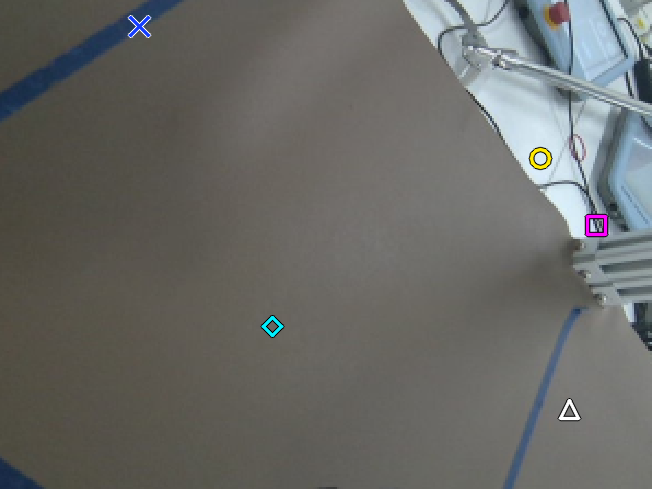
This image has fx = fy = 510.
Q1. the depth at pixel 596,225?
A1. approximately 72 centimetres

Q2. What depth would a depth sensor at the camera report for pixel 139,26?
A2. approximately 27 centimetres

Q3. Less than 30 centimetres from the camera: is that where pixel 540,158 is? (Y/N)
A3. N

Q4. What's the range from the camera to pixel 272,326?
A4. approximately 28 centimetres

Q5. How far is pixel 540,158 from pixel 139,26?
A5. approximately 55 centimetres

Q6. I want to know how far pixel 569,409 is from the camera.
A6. approximately 43 centimetres

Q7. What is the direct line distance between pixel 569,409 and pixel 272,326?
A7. approximately 29 centimetres

